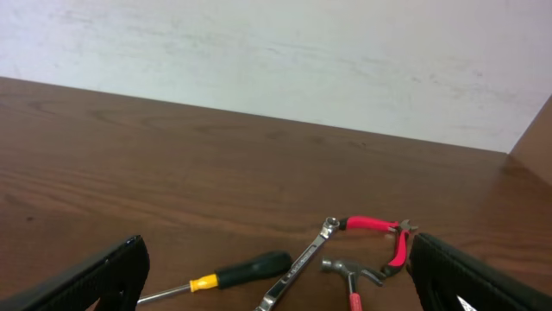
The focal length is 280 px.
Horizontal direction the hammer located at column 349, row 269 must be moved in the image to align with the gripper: left.
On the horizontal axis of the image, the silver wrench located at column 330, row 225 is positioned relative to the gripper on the right.
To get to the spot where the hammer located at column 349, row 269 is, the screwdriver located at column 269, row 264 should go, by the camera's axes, 83mm to the right, 11mm down and 15mm forward.
